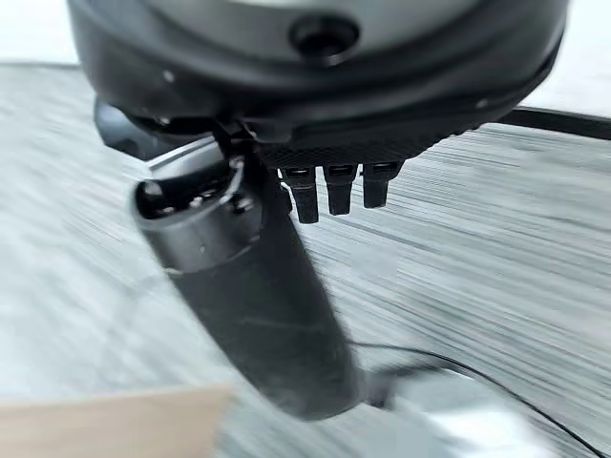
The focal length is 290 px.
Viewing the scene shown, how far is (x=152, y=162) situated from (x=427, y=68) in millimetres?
56

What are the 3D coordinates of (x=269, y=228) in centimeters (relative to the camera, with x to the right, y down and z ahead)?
(-0.9, -0.2, 7.2)

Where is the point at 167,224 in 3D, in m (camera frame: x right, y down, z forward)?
(-0.030, -0.003, 0.063)

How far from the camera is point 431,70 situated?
4.4cm

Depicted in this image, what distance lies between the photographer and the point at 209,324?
9.1cm

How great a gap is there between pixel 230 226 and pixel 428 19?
0.051 metres

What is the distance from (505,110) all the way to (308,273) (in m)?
0.065

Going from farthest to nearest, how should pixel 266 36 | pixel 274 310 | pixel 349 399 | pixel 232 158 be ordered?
pixel 349 399 → pixel 274 310 → pixel 232 158 → pixel 266 36

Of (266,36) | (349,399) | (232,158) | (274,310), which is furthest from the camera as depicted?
(349,399)

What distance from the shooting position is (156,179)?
2.51 inches

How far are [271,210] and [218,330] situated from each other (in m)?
0.046

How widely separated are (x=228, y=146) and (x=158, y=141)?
1.5cm

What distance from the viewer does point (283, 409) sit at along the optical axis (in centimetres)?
12.7

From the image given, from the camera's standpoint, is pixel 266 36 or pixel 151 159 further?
pixel 151 159

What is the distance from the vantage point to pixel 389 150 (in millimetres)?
66

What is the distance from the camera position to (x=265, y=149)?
6.3cm

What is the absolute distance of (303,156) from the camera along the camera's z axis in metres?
0.068

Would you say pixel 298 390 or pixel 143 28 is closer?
pixel 143 28

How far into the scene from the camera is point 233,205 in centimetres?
6.5

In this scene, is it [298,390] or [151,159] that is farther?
[298,390]

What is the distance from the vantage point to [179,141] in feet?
0.199

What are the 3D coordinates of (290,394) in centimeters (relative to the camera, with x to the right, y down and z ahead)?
(-0.6, 6.3, 11.6)

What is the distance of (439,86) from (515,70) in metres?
0.015
